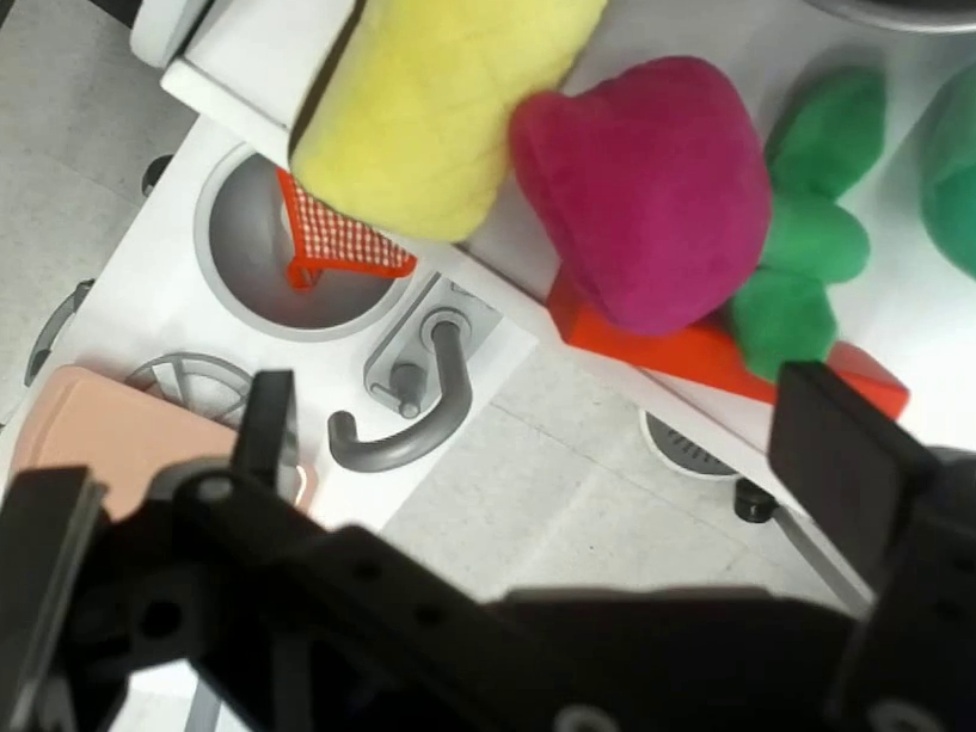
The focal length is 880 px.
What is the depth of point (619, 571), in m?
1.36
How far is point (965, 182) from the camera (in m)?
0.20
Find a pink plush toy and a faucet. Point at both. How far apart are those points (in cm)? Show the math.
Pink plush toy: pixel (639, 155), depth ≈ 17.8 cm
Faucet: pixel (385, 454), depth ≈ 53.0 cm
Gap across the image ≈ 13.0 cm
Depth gap = 53.0 - 17.8 = 35.2 cm
Total distance = sqrt(gap across the image^2 + depth gap^2) = sqrt(13.0^2 + 35.2^2) = 37.5 cm
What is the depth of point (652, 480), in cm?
130.7
